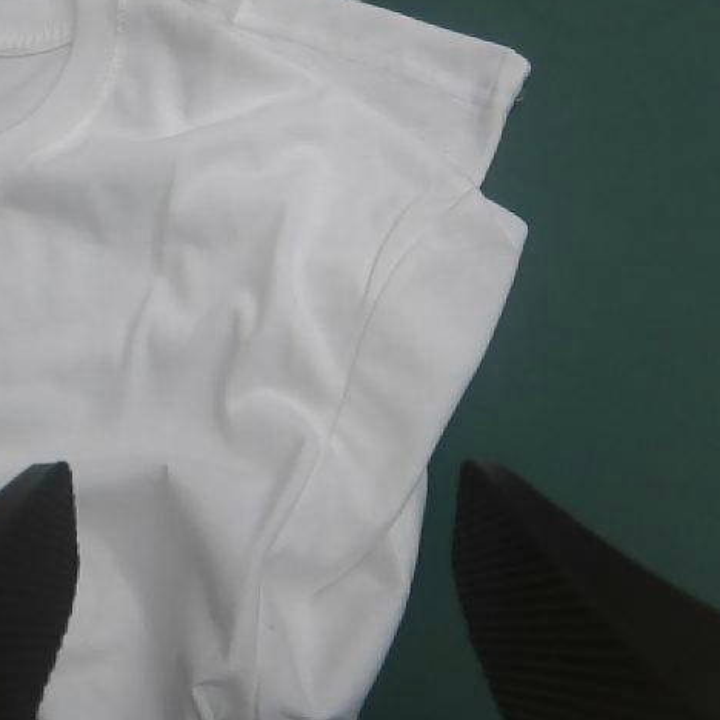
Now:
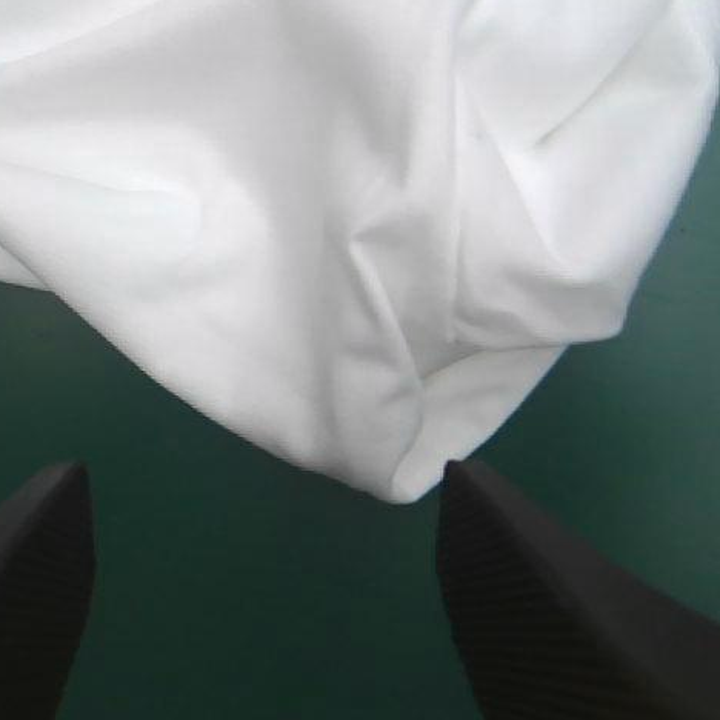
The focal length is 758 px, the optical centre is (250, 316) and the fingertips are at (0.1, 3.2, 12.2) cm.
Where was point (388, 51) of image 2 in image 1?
[222, 542]
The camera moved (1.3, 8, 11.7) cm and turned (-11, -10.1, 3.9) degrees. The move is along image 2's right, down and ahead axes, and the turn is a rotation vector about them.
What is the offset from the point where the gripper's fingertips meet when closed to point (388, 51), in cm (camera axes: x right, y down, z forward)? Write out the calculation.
Match in image 1: (222, 542)
Lens distortion: small
Corrected for the turn = (222, 542) rotated by (11, 10.1, -3.9) degrees = (365, 388)
Parallax in y = 388 - 51 = 337 px
Pixels from centre = 388 - 316 = 72 px
Depth = (focal length × move down - pixels from centre × move ahead) / parallax = (758 × 8 - 72 × 11.7) / 337 = (6064 - 842.4) / 337 = 5221.6 / 337 = 15.5 cm
Right of the camera = (x - centre x) × depth / focal length = (388 - 250) × 15.5 / 758 = 2.8 cm
Down from the camera = (y - centre y) × depth / focal length = (51 - 316) × 15.5 / 758 = -5.4 cm
From the fingertips = (right, down, depth) - fingertips = (2.8, -5.4, 15.5) - (0.1, 3.2, 12.2) = (2.7, -8.6, 3.3) cm
Would closing now pinch that exact spot? no
